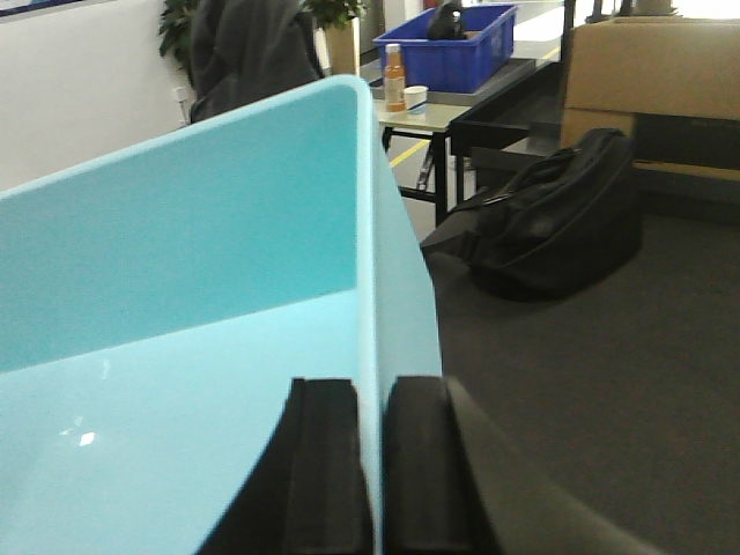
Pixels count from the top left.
**Question:** Locate a cardboard box with one point.
**Answer:** (653,69)

